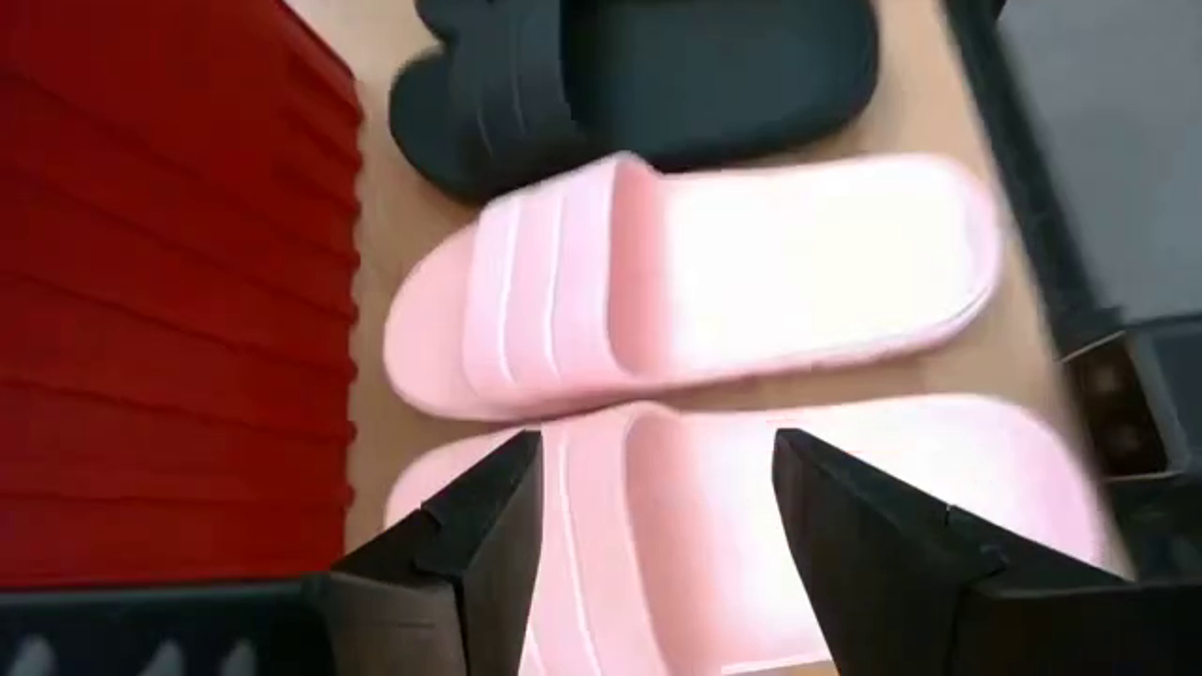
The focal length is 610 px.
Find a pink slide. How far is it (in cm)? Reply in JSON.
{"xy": [631, 282], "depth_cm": 23.4}
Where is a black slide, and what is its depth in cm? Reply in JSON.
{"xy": [699, 83], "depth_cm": 27.3}
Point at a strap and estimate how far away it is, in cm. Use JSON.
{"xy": [519, 132], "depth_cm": 28.1}
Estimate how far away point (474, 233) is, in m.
0.284
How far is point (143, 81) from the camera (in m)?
0.224
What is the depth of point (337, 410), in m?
0.301
